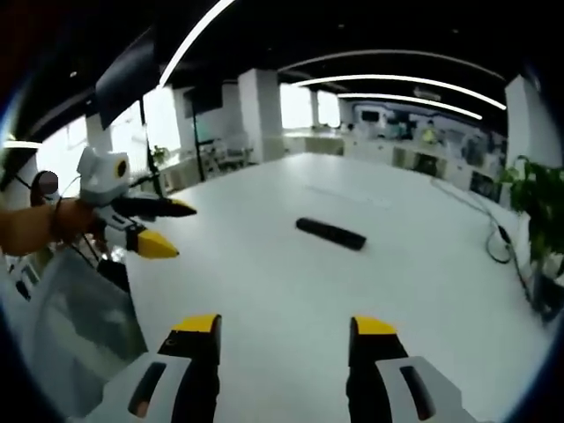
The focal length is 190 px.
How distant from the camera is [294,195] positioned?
563mm

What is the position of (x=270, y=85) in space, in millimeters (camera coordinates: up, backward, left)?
(3098, -3223, 258)

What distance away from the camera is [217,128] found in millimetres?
3331

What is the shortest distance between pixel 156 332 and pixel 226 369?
122 millimetres

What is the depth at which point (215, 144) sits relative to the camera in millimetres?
2090

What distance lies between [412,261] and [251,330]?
0.29 m

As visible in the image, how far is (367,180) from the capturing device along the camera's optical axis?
0.67 m

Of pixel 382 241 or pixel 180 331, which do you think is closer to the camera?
pixel 180 331

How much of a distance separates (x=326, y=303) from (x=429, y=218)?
39.9cm

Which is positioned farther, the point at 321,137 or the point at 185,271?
the point at 321,137

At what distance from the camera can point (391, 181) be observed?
659 mm

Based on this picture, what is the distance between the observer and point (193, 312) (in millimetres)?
227

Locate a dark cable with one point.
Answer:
(502,250)

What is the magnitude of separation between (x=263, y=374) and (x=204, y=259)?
0.784 feet

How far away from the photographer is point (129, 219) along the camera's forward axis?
17.3 centimetres

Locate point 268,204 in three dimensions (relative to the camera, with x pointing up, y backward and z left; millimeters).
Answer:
(63, -523, 41)

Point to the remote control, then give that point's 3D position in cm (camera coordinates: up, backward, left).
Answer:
(330, 233), at (-1.5, -35.4, -9.3)

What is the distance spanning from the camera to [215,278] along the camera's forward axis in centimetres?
28.7

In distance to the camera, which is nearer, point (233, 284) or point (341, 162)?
point (233, 284)
